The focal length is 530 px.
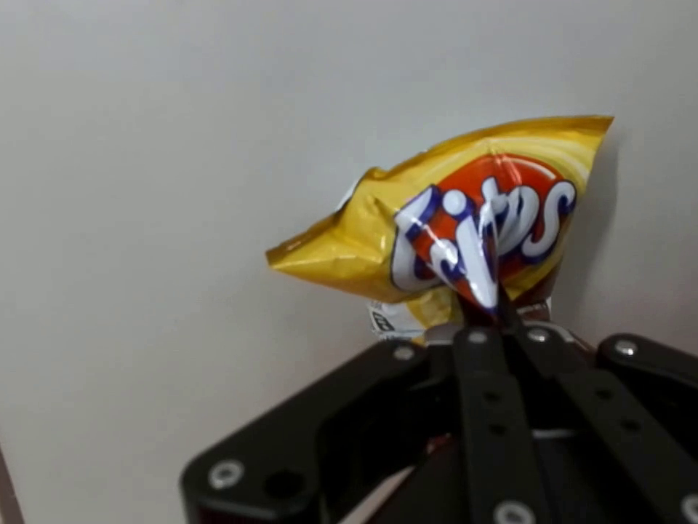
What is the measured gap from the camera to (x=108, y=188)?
0.722ft

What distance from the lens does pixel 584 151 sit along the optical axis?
158mm

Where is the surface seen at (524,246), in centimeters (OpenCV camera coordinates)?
(5.3, -0.5, 15.9)

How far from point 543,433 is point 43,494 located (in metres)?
0.282

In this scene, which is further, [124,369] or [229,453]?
[124,369]

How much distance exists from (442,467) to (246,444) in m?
0.034

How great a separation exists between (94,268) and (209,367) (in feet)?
0.213

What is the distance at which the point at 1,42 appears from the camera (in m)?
0.203

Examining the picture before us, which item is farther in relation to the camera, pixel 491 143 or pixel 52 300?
pixel 52 300

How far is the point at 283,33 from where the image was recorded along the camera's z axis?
0.193 meters

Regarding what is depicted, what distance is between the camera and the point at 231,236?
22.3cm

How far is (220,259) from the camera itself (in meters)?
0.228

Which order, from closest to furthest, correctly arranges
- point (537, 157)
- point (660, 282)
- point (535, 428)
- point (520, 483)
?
point (520, 483)
point (535, 428)
point (537, 157)
point (660, 282)

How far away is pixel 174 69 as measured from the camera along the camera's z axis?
0.659 ft

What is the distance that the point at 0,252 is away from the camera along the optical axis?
23.5cm

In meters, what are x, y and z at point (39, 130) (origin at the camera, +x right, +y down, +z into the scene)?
(-0.119, -0.051, 0.214)

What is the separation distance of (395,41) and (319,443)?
0.148 metres

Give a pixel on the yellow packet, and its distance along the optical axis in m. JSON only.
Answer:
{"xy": [494, 212], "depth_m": 0.153}
